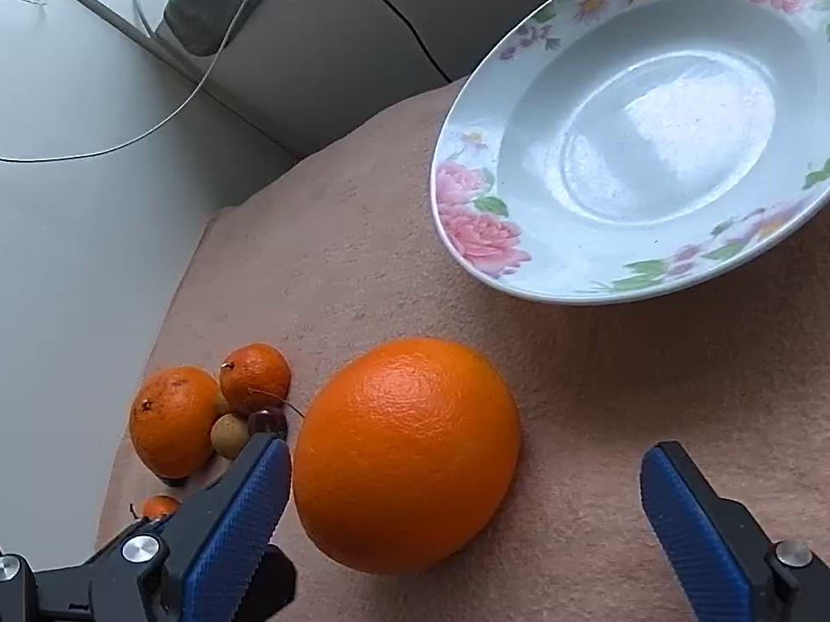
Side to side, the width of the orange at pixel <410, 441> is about 6.3 cm.
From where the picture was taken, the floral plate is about 17.7 cm away.
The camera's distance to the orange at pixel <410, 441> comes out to 12.9 cm.
